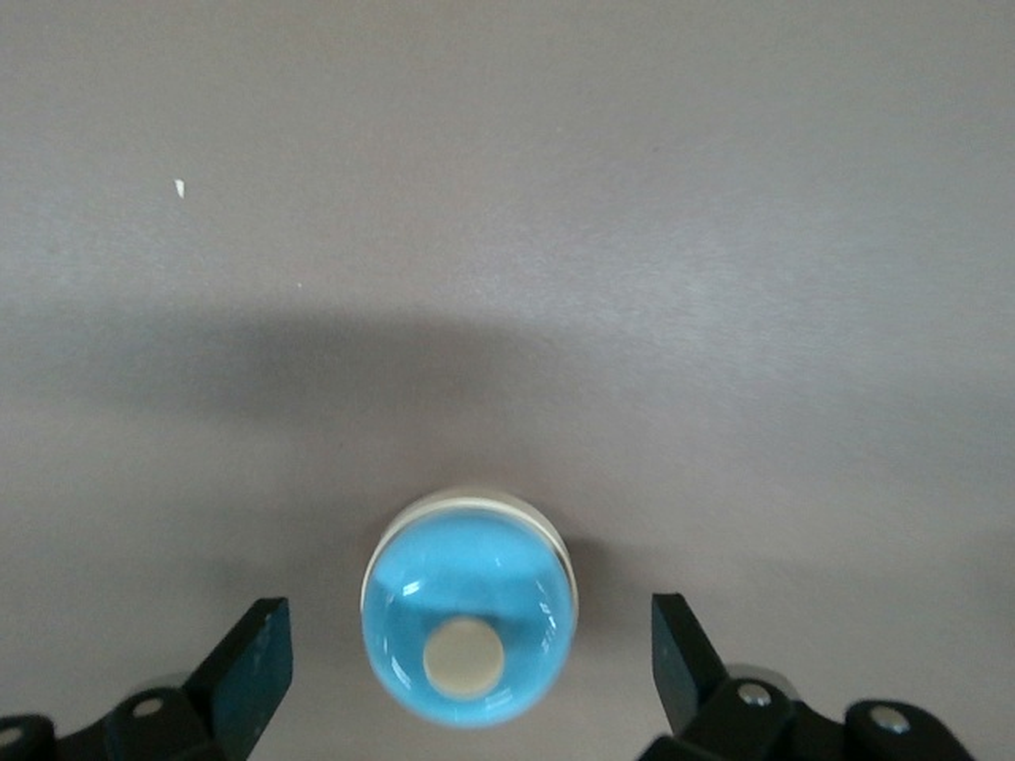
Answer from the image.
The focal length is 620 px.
**Could you tell me the width of the blue bell?**
57 mm.

**please estimate depth for the blue bell**
152 mm.

